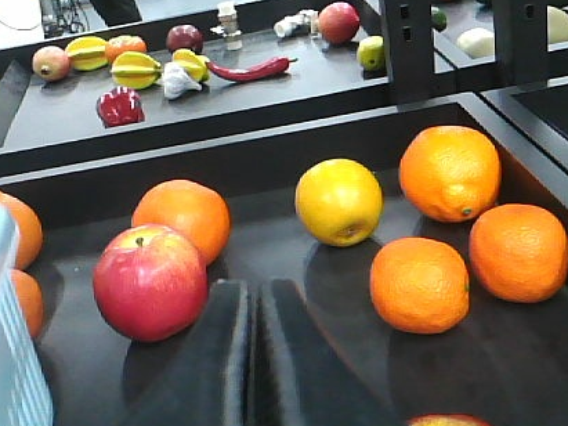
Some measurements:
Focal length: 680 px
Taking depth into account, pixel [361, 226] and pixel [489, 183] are 0.126 m apart.
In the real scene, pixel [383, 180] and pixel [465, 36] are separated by 0.305 m, point to point.
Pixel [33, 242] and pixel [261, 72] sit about 0.597 m from each other.
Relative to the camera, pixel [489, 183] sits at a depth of 0.653 m.
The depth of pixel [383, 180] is 0.805 m.
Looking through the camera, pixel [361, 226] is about 0.659 m away.
